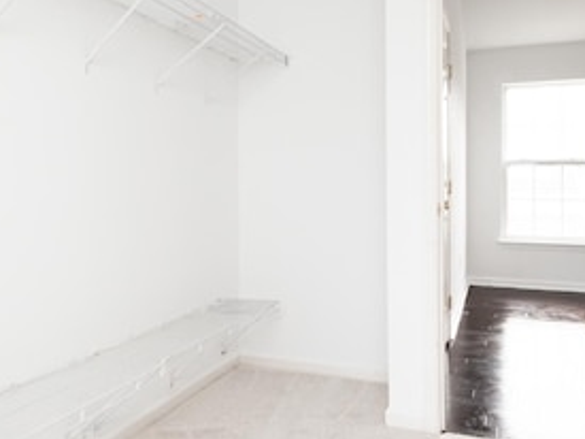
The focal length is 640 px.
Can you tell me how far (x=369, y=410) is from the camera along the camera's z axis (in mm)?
3204

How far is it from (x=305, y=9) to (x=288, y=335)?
189 cm

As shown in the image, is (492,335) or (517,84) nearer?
(492,335)

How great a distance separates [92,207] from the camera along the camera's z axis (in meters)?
2.40

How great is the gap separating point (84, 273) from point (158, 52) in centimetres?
111

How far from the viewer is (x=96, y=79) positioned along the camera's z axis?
2377mm

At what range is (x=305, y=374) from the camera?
3.74 m

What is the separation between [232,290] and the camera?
3.81 m

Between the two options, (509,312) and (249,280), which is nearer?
(249,280)

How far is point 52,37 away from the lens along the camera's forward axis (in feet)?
6.89

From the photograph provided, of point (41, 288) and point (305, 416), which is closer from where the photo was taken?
point (41, 288)

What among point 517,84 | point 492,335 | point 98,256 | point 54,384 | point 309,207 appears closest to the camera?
point 54,384

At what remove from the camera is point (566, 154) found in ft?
23.6

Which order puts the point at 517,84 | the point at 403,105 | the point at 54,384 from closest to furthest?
the point at 54,384, the point at 403,105, the point at 517,84

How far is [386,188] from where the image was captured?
3365 millimetres

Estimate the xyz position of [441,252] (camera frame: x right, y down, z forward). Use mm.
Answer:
(675, 146, 3134)

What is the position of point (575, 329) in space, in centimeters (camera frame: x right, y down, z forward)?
(215, 83, 538)

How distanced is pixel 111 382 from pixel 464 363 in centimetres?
276

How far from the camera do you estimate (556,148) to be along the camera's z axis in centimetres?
721

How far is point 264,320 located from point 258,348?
176mm

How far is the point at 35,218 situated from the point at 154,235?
86cm

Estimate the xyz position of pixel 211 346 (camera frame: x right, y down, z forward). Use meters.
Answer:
(-0.46, 0.68, 3.49)

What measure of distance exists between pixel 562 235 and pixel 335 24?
463 cm
